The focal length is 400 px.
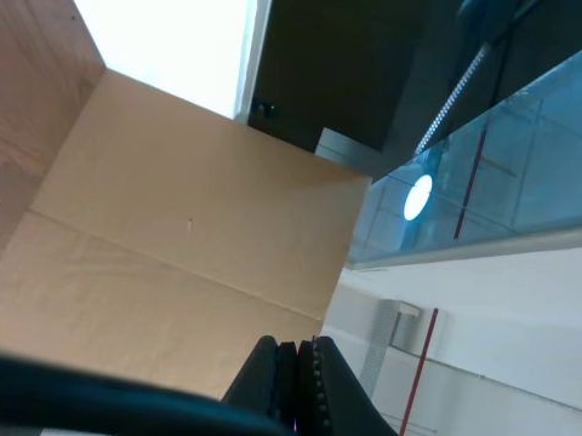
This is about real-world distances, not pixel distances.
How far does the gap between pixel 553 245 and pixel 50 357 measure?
4.330ft

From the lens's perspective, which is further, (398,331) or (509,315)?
(398,331)

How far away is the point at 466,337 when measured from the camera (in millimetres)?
2661

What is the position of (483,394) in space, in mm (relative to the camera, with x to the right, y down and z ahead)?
(1280, 1176, 2587)

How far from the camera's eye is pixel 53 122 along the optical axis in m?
0.895

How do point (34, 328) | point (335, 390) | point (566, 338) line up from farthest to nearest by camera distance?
point (566, 338) → point (34, 328) → point (335, 390)

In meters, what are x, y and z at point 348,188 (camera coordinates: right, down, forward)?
(0.159, -0.082, 1.094)

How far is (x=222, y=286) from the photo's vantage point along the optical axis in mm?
987

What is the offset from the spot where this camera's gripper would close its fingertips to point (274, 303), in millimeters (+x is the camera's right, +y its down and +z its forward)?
(-42, 183, 907)

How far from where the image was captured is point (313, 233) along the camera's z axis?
1.050 m

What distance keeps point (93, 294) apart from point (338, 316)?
275.7cm

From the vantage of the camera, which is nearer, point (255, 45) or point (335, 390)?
point (335, 390)

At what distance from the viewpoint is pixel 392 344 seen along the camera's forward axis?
341.0cm

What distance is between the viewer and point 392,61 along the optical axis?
2.666ft

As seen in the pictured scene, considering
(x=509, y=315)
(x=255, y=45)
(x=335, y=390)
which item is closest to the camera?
(x=335, y=390)

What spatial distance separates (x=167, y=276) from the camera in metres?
0.969

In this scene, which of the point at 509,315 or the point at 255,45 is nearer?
the point at 255,45

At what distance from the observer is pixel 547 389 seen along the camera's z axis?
74.69 inches

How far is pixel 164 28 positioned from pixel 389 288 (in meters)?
2.424

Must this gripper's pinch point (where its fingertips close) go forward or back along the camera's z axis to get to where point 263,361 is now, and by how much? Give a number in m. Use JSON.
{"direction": "back", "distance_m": 0.019}

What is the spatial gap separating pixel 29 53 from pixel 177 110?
36.4 cm

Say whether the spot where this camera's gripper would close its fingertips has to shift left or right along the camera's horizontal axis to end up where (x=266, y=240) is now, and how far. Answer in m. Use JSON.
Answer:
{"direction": "left", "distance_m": 0.065}

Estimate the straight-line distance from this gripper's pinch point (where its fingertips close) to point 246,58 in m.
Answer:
0.811

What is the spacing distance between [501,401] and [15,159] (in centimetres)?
277.4

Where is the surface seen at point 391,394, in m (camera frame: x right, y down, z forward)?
(0.848, 1.499, 3.320)

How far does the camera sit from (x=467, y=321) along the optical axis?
8.828ft

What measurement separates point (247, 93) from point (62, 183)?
501 mm
